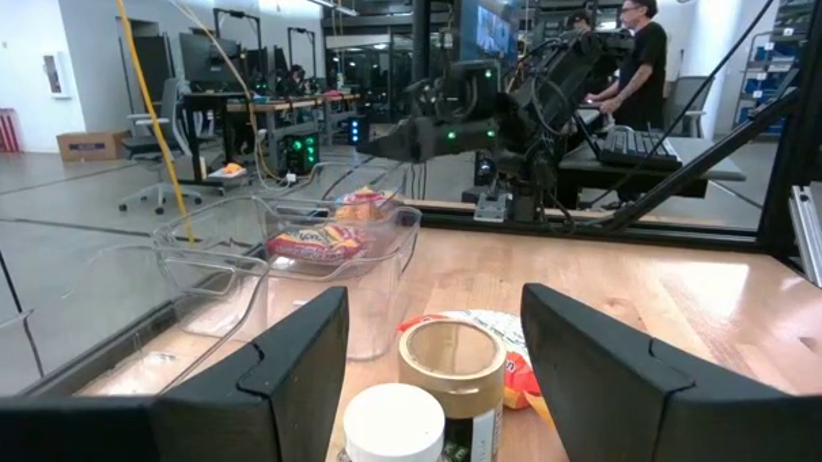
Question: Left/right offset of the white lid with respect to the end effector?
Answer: 0.9 cm left

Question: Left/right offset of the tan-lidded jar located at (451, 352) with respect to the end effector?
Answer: 2.4 cm right

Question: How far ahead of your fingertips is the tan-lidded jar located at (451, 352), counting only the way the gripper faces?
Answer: about 11.4 cm

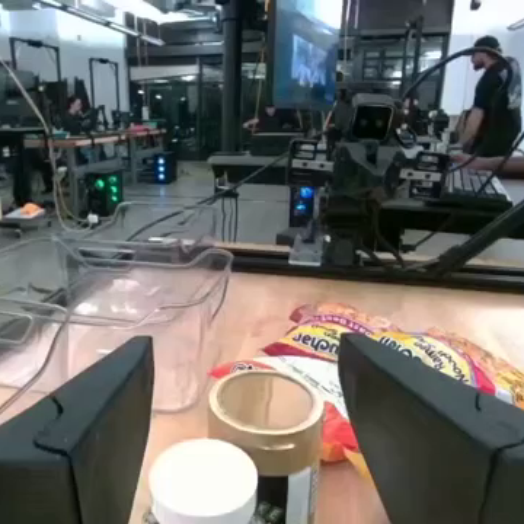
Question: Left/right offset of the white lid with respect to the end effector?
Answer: 0.9 cm left

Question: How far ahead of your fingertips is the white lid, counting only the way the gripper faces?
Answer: about 5.5 cm

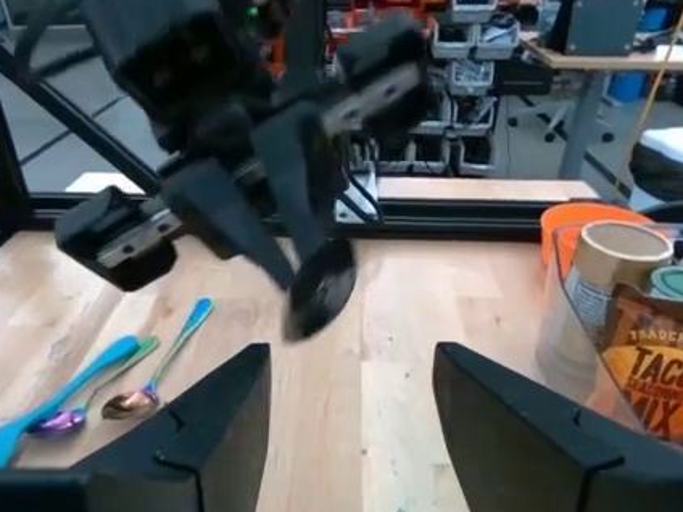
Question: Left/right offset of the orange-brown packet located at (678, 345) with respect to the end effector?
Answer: 20.1 cm right

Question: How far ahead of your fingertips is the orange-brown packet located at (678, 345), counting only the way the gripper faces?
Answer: about 16.1 cm

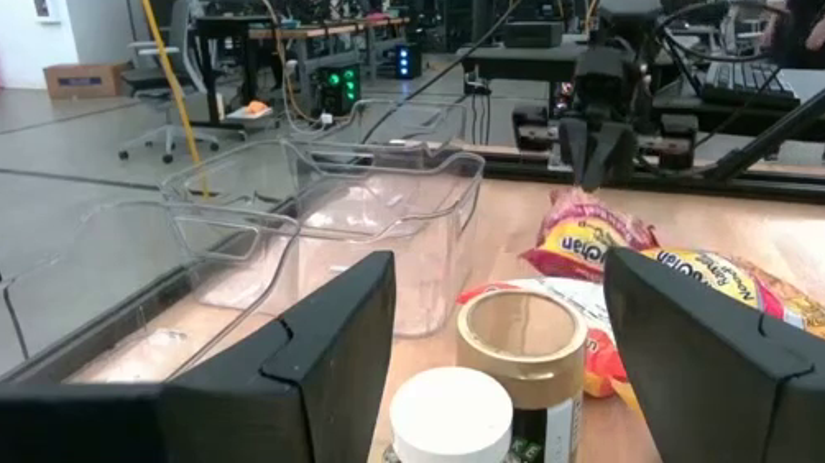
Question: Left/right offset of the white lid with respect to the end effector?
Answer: 0.9 cm left

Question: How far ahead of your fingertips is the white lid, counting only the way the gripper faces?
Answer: about 5.5 cm

